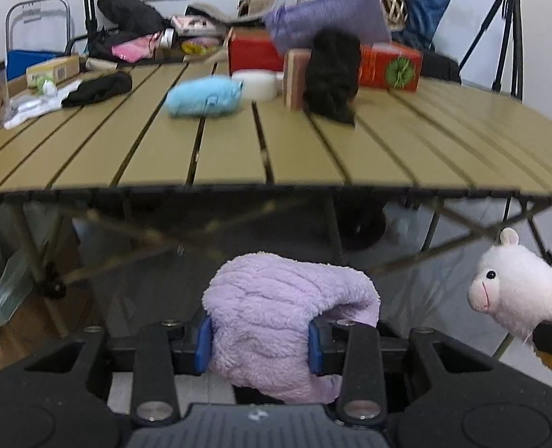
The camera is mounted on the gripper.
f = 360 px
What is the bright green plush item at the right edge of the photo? The plush item there is white, not green.
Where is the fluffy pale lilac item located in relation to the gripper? The fluffy pale lilac item is between the two black fingers of the gripper.
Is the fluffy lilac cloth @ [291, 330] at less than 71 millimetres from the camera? no
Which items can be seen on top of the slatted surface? Visible items include a light blue soft item, a brown block, a black item, red boxes, a white rounded item and a purple item.
